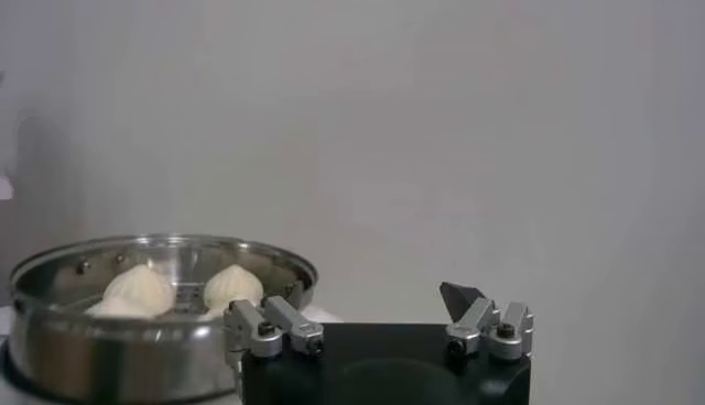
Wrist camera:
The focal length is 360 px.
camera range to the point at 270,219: 62.5 cm
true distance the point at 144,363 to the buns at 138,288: 16.3 cm
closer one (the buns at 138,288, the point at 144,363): the point at 144,363
